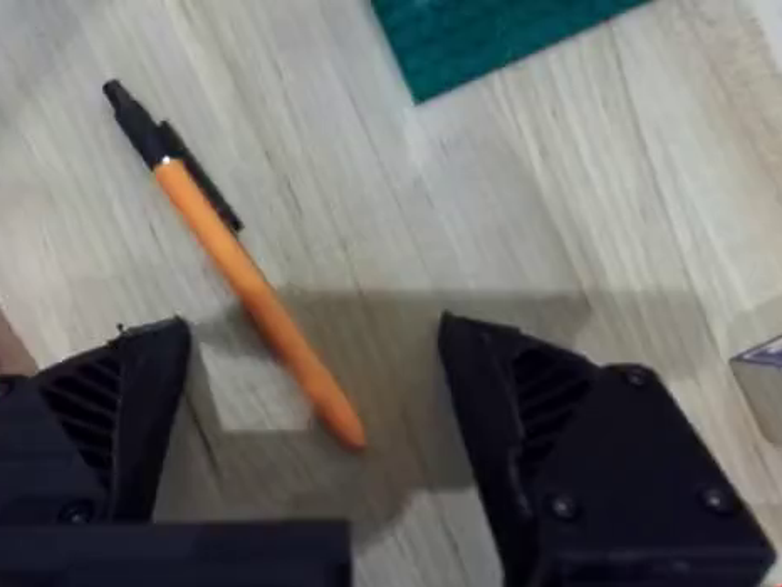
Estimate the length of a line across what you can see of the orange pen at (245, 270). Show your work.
True size ≈ 14.9 cm
Edges: (116, 79), (364, 446)
Size in the image = √((364 - 116)² + (446 - 79)²) = 443 px
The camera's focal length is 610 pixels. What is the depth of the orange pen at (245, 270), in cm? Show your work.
Depth = focal length · true size / size in the image = 610 · 14.9 / 443 = 20.5 cm
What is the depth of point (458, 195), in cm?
20.9
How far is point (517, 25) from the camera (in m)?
0.207
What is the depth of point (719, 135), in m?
0.207
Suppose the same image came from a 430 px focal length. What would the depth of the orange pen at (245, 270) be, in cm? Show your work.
Depth = focal length · true size / size in the image = 430 · 14.9 / 443 = 14.5 cm
